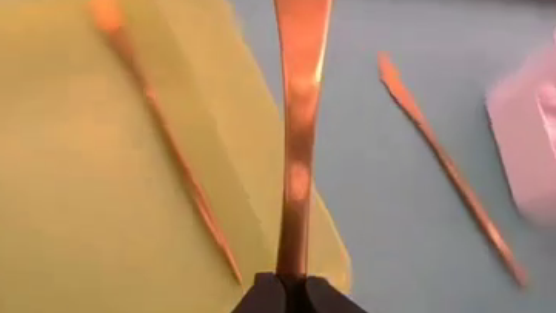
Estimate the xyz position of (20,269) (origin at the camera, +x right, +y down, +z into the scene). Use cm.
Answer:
(-13.8, 6.0, 25.4)

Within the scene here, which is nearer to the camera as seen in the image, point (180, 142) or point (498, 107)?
point (180, 142)

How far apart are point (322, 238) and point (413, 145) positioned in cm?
16.6

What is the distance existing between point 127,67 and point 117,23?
0.104ft

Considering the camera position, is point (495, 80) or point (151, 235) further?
point (495, 80)

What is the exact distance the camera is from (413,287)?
0.356 meters

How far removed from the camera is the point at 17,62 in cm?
29.6

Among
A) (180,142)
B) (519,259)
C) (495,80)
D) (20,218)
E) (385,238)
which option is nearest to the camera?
(20,218)

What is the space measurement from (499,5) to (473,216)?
0.769ft

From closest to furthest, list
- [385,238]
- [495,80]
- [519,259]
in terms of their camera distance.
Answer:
[385,238]
[519,259]
[495,80]

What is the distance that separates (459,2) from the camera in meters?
0.498

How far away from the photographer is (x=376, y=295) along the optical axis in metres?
0.341

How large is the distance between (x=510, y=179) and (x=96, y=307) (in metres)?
0.335

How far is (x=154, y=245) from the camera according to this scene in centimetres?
29.0

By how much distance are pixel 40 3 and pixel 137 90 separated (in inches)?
3.13

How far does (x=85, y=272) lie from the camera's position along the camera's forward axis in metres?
0.268

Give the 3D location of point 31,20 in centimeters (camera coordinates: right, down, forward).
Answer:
(-15.3, -8.4, 30.9)

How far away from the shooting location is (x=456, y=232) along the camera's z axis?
393 millimetres

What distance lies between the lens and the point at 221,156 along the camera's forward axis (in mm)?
326

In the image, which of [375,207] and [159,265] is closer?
[159,265]

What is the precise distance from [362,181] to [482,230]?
0.374 ft

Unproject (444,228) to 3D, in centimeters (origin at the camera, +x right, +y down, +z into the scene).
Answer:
(12.7, 5.7, 38.9)

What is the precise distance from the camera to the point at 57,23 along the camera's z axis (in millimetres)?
316
